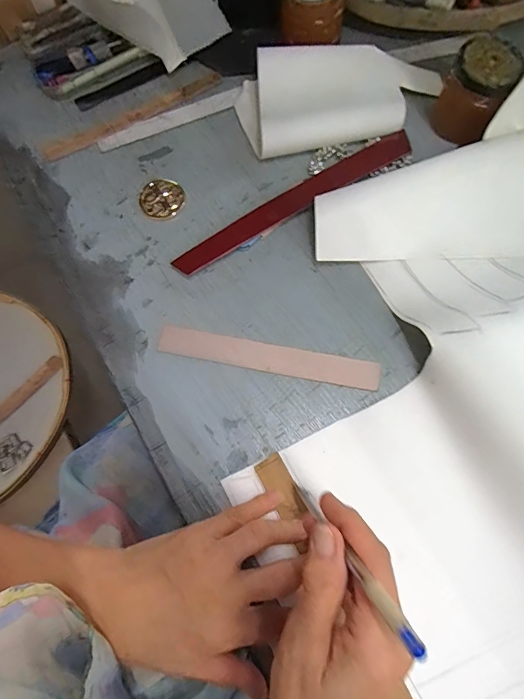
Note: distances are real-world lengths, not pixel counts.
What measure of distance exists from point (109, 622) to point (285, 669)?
117mm

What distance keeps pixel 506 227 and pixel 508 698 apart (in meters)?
0.361

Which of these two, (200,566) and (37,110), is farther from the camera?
(37,110)

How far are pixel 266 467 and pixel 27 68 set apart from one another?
51.4cm

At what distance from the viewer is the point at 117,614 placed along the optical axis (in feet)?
0.836

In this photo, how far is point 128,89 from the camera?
1.537 feet

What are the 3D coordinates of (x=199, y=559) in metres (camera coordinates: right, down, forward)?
(-0.041, 0.138, 0.266)

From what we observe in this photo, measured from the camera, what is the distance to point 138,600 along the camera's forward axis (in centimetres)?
25.6

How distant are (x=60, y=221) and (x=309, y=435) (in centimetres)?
32.5

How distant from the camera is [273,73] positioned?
41.6cm

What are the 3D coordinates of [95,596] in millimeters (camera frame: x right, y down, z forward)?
(-106, 157, 258)

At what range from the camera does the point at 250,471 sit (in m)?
0.329

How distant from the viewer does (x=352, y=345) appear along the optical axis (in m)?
0.357

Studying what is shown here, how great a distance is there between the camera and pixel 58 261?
1.320ft

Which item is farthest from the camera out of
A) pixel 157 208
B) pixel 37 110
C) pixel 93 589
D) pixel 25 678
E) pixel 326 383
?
pixel 37 110

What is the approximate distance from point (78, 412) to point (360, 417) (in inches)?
32.19

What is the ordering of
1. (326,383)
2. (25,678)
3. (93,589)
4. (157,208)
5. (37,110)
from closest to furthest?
(25,678)
(93,589)
(326,383)
(157,208)
(37,110)

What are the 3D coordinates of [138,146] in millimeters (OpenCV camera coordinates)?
(-130, -214, 439)

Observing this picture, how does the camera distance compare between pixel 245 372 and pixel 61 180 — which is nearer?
pixel 245 372

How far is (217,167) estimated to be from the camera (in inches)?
16.67

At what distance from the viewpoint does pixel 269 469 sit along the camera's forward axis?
0.326m

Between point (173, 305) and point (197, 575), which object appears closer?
point (197, 575)

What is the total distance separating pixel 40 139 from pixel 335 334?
0.386 metres
